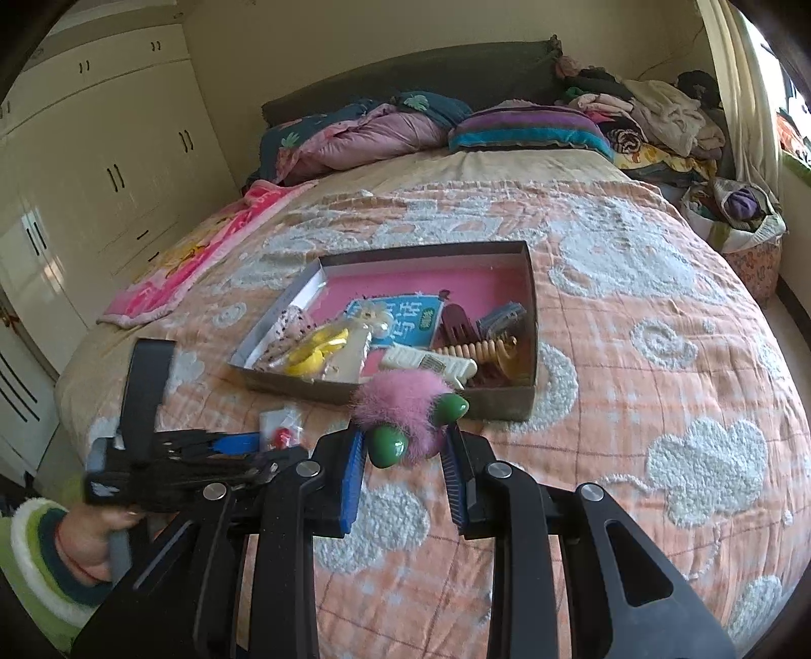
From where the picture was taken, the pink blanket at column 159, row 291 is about 67.2 cm away.
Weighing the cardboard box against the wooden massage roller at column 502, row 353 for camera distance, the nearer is the wooden massage roller.
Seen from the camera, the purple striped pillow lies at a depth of 89.7 cm.
